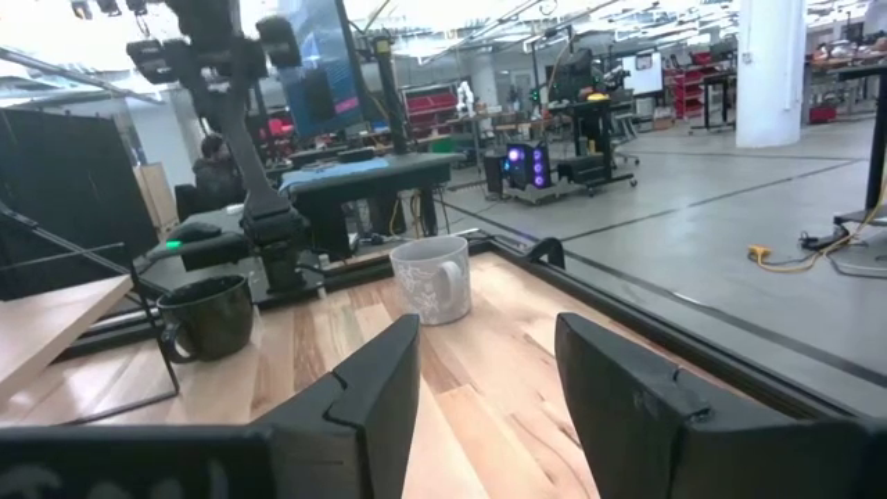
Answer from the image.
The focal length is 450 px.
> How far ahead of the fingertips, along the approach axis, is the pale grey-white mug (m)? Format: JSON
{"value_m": 0.406}
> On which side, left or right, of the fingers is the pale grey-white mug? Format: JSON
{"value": "left"}
